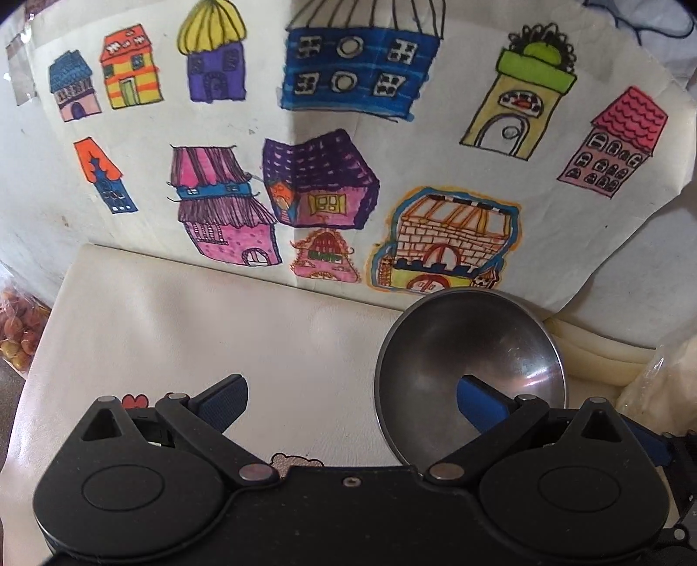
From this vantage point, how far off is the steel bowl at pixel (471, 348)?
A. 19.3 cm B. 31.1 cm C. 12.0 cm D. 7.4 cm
A
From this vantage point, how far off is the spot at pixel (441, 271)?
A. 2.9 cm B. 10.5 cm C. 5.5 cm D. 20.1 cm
D
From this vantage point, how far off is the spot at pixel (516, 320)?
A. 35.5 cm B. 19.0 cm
B
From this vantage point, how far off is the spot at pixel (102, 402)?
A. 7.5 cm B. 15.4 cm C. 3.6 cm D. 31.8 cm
A
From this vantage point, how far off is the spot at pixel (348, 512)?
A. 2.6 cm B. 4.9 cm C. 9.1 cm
B
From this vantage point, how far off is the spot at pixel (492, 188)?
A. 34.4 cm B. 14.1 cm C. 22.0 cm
B
